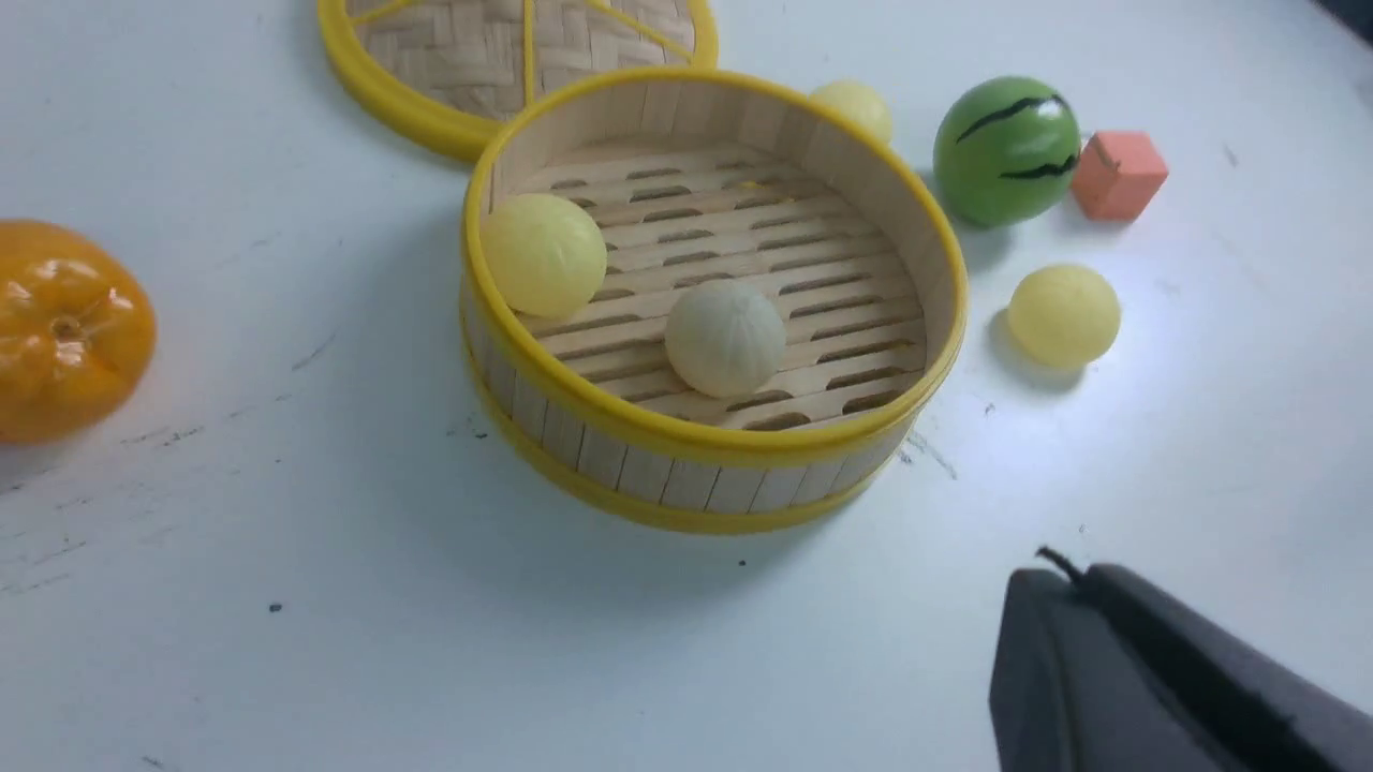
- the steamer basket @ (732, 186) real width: 21.2 centimetres.
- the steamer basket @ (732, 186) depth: 48.9 centimetres.
